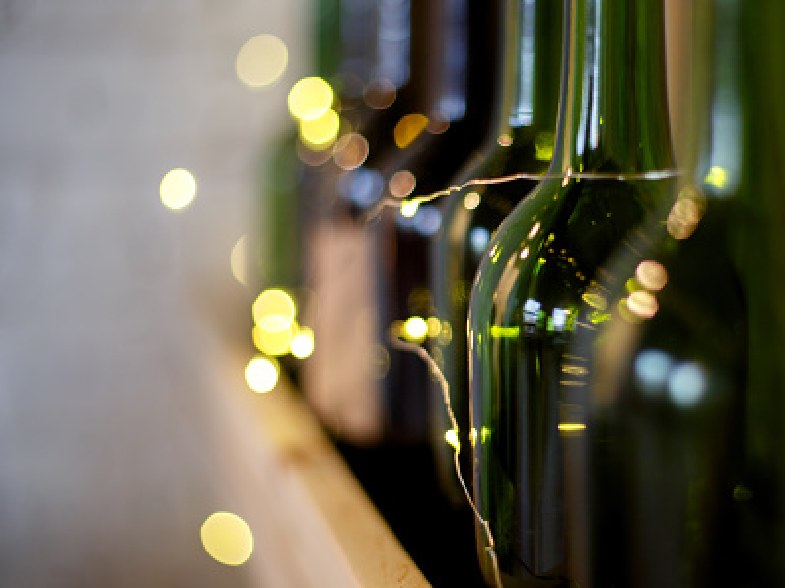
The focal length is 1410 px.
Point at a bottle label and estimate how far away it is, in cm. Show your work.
Position in the image: (344, 334)
Opposite edges: (338, 223), (350, 442)
Size in pixels = √((350 - 338)² + (442 - 223)²) = 219 px
Real size ≈ 9.3 cm
Distance from the camera = focal length × real size / size in pixels = 1410 × 9.3 / 219 = 59.9 cm
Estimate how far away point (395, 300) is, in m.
0.54
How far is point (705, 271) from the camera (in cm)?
29.4
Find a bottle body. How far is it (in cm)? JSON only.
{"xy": [537, 360], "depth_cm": 33.8}
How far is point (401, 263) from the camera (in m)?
0.53
